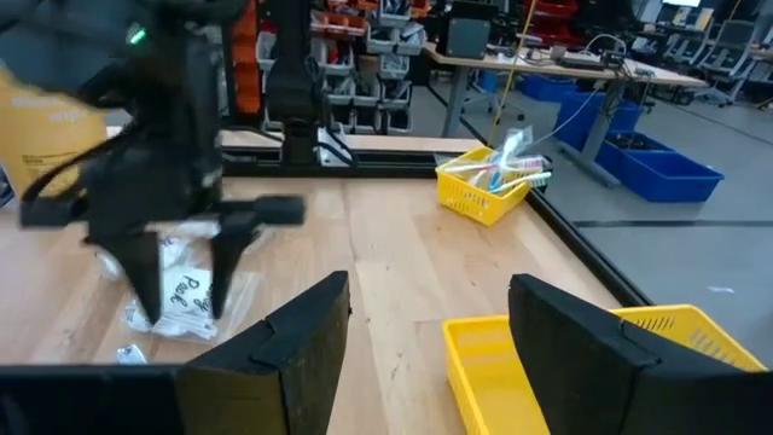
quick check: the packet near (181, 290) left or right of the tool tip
Left.
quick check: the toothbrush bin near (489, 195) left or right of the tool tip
Right.
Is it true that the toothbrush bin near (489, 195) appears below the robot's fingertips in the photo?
No.
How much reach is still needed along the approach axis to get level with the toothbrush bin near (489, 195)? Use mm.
416 millimeters.
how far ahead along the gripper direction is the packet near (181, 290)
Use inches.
8.8 inches.
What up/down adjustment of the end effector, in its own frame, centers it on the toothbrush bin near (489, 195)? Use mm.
Down: 102 millimeters.
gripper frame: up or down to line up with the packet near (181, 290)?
Down.
